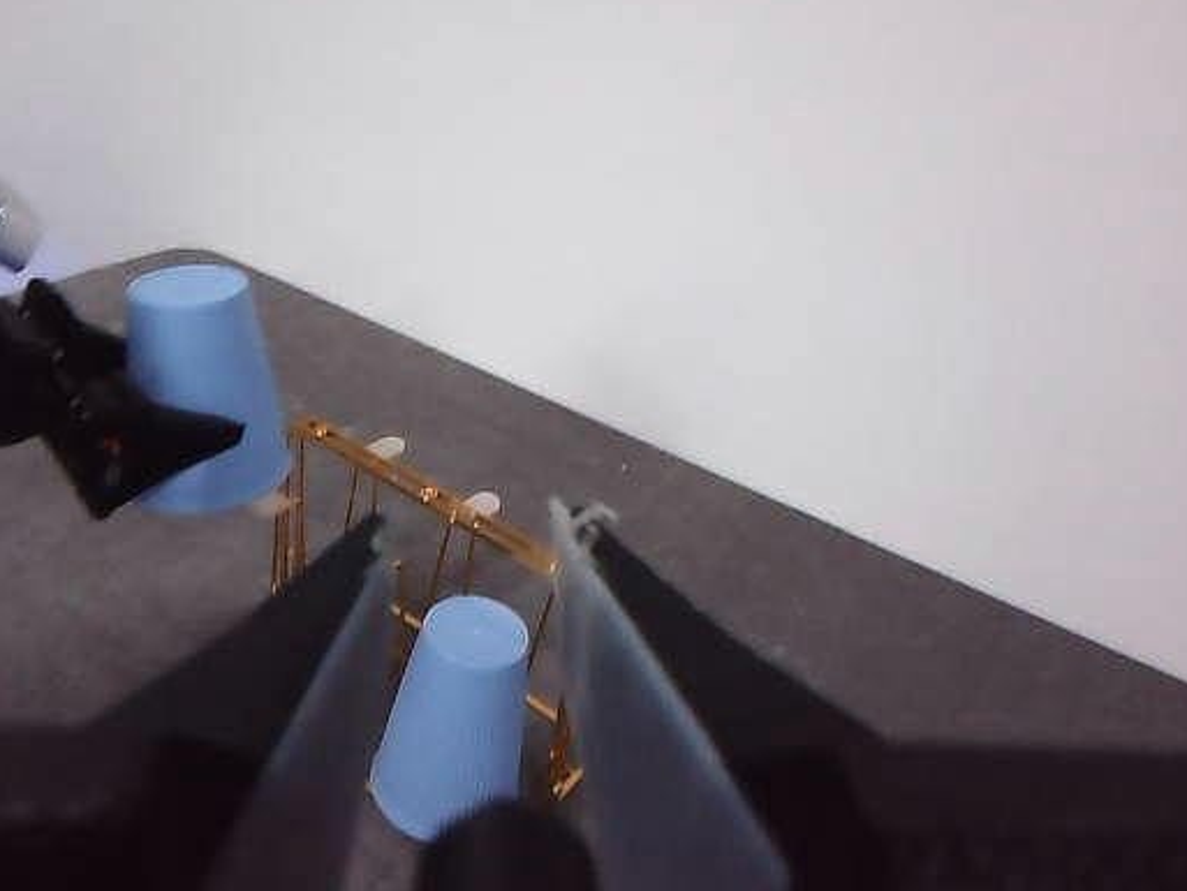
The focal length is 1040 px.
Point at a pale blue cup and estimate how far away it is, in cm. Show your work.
Location: (200, 359)
Edge pixels: (195, 264), (216, 508)
Apparent size = sqrt((216 - 195)**2 + (508 - 264)**2) = 245 px
Actual size ~ 11.0 cm
Distance from the camera = focal length * actual size / apparent size = 1040 * 11.0 / 245 = 46.7 cm
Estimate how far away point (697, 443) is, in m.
0.986
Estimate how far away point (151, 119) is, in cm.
123.2
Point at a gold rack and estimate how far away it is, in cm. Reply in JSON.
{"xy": [482, 528], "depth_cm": 58.1}
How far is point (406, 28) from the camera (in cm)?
100.1
